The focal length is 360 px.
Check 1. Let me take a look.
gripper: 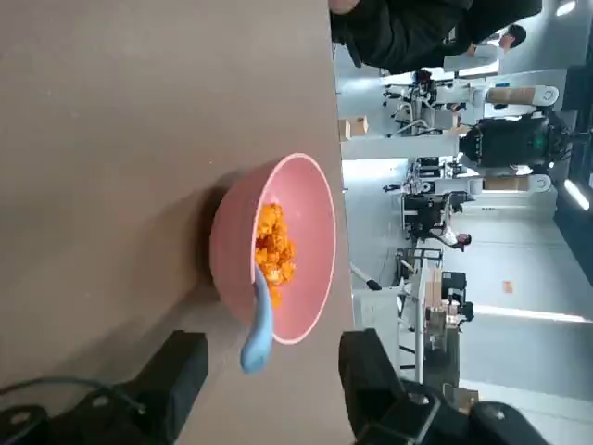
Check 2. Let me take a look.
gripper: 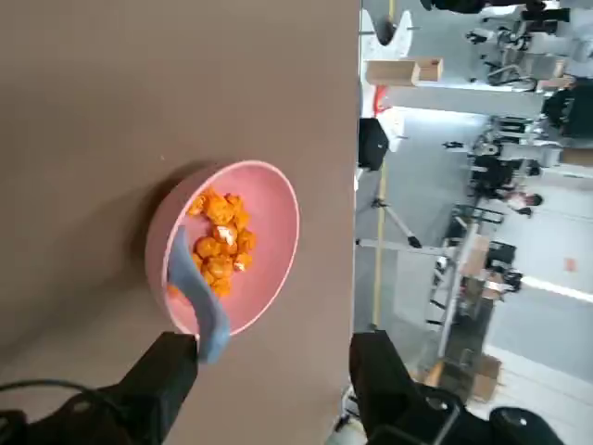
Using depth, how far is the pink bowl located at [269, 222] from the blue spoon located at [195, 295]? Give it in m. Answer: 0.12 meters
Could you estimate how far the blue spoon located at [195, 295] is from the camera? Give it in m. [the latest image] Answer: 0.21 meters
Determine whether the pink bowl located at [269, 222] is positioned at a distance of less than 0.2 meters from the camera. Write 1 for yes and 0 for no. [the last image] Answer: 0
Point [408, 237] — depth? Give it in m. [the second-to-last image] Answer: 6.89 meters
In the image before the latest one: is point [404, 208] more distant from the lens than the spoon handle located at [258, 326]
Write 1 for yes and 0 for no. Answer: 1
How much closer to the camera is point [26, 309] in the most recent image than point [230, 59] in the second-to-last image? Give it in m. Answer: 0.06 meters
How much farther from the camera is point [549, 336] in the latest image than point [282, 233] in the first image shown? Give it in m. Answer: 4.59 meters
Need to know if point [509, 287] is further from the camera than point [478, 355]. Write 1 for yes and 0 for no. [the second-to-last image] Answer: 1
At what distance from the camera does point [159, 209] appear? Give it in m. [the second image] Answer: 0.23 meters
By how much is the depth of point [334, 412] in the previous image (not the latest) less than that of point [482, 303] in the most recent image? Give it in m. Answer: 1.92 meters
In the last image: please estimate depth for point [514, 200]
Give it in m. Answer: 6.37 meters
